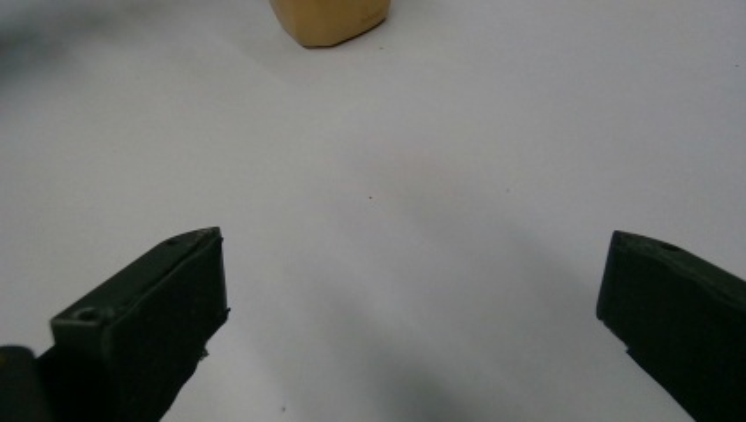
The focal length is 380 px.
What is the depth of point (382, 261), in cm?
16.8
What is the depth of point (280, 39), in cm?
28.0
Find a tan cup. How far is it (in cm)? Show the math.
Location: (322, 21)
Edges: (282, 23), (379, 23)
Apparent size = 379 − 282 = 97 px
True size ≈ 6.7 cm
Depth = focal length × true size ÷ apparent size = 380 × 6.7 ÷ 97 = 26.2 cm
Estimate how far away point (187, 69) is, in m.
0.272
